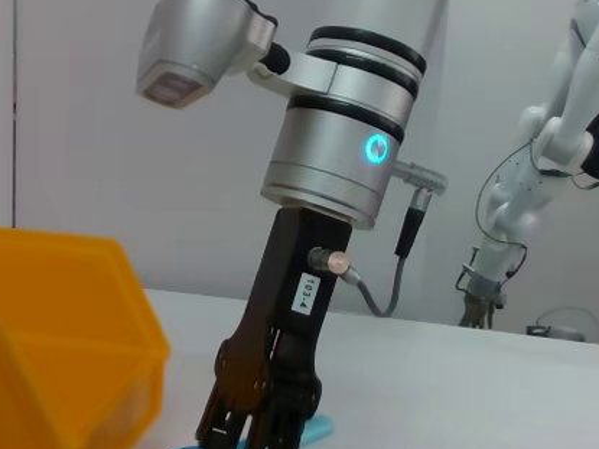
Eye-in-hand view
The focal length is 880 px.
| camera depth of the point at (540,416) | 1.9 ft. |
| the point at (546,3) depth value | 7.6 ft. |
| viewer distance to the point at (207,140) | 2.7 ft. |
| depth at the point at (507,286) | 7.6 ft. |
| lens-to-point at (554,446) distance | 1.8 ft. |
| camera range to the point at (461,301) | 8.0 ft. |
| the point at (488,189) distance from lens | 6.9 ft. |
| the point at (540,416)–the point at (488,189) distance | 5.1 ft. |
